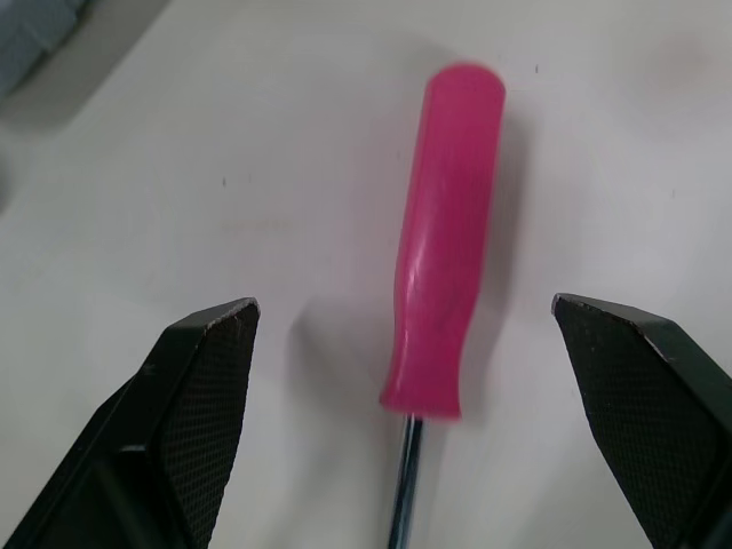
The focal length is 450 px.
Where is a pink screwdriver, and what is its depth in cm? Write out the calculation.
Pixel: (446, 240)
Edge pixels: (395, 301), (472, 312)
Apparent size = √((472 - 395)² + (312 - 301)²) = 78 px
Real size ≈ 1.8 cm
Distance = focal length × real size / apparent size = 450 × 1.8 / 78 = 10.4 cm
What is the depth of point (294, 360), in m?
0.111
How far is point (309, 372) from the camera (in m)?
0.111
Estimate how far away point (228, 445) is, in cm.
7.9
